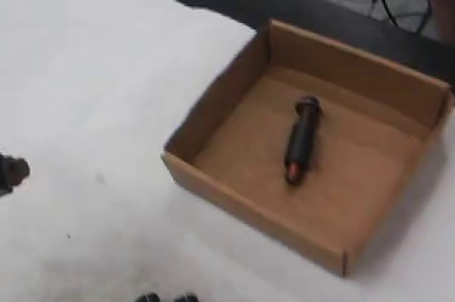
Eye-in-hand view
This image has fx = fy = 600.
Is the width of the cardboard box seen at column 387, row 110 too great for fingers that open to 6 cm?
yep

Which way, right or left, should the cardboard box seen at column 387, row 110 be shifted to be centred horizontally in the image?
left

